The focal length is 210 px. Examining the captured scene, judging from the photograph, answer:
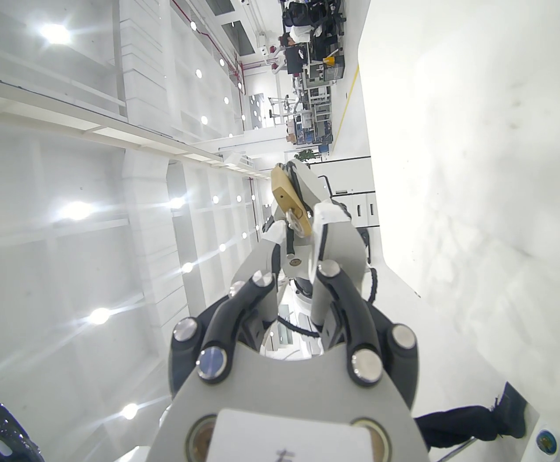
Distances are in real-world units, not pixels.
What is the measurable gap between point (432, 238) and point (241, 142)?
4.846 metres

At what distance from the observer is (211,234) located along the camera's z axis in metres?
4.452

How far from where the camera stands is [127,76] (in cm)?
260.0

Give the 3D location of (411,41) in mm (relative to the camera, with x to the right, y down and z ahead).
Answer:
(190, -273, 270)

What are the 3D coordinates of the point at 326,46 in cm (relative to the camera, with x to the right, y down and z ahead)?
(83.8, -329.2, 347.0)

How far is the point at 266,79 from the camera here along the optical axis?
5.394 meters

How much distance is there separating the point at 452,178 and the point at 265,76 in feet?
21.637

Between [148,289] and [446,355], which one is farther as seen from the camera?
[148,289]

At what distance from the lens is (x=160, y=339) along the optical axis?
3061mm

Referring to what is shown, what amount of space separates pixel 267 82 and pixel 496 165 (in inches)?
259.56

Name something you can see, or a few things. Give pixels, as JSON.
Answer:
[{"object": "key", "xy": [300, 224]}]

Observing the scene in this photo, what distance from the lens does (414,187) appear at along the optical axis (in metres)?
0.342

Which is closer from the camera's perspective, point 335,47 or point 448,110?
point 448,110

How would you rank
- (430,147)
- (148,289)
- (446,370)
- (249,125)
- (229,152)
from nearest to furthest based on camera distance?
(430,147) < (446,370) < (148,289) < (229,152) < (249,125)

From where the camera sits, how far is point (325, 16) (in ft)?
10.181

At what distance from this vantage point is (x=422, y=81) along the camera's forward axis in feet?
0.872

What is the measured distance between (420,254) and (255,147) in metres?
4.830

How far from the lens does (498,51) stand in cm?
14.3
